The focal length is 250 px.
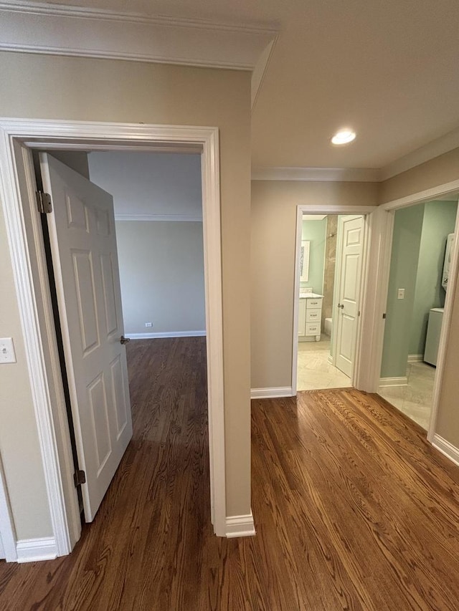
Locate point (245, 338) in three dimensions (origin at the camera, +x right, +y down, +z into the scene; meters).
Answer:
(0.08, 0.16, 1.25)

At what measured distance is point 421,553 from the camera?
133cm

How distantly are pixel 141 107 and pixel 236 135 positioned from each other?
1.34 ft

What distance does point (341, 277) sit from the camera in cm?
337

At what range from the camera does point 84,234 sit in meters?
1.49

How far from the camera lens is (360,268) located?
2840 millimetres

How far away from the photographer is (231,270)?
119 centimetres

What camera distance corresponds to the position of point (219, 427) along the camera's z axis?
1.29 metres

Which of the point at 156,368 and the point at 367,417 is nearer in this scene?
the point at 367,417

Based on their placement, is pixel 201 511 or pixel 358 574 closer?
pixel 358 574

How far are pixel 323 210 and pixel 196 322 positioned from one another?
3.59 m

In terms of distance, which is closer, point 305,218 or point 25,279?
point 25,279

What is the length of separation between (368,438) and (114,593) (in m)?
2.04

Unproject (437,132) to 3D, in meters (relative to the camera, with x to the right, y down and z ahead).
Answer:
(1.52, -1.26, 1.85)

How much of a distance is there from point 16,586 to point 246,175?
7.25 feet

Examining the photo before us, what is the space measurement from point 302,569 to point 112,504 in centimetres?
116

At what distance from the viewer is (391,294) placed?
282 centimetres

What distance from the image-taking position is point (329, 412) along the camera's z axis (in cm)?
261

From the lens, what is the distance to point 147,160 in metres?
2.41

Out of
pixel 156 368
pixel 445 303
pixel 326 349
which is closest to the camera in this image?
pixel 445 303

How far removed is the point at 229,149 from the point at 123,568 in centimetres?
208

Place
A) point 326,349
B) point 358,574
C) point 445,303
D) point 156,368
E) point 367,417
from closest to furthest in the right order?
point 358,574 < point 445,303 < point 367,417 < point 156,368 < point 326,349

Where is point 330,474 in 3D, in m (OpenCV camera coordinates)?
(0.74, 1.23, 1.83)
